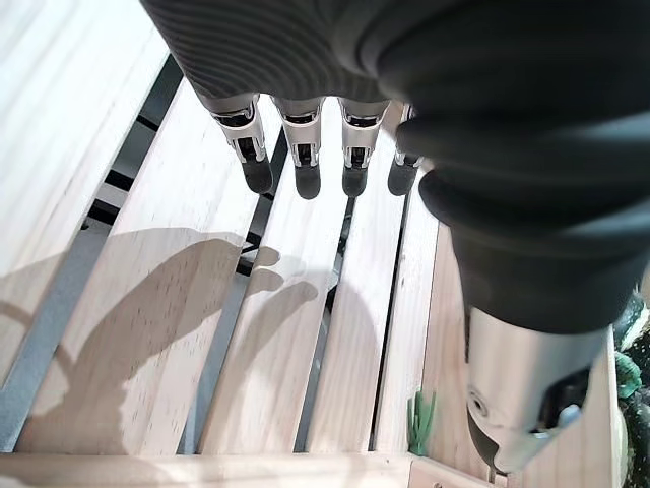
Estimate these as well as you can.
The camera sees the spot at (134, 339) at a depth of 18.3 cm.
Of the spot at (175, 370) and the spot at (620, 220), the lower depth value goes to the spot at (620, 220).
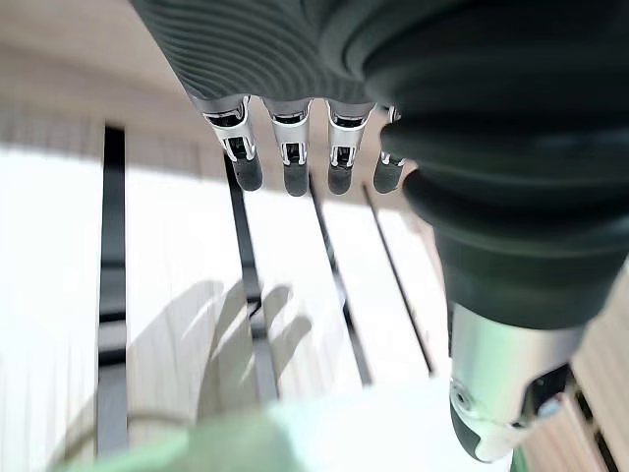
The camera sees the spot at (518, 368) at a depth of 7.5 cm.
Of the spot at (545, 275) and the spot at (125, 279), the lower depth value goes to the spot at (545, 275).
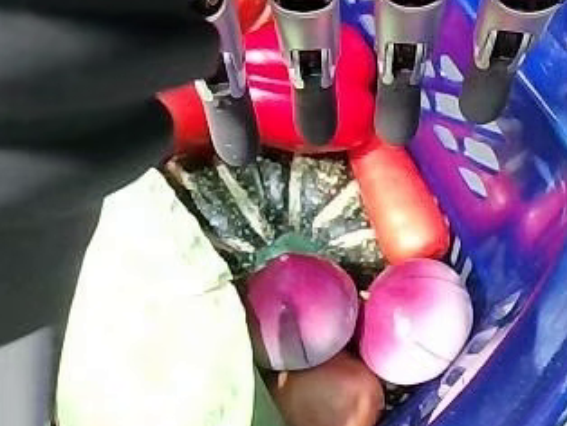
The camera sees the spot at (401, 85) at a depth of 15.8 cm.
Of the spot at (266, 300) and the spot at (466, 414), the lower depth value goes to the spot at (466, 414).
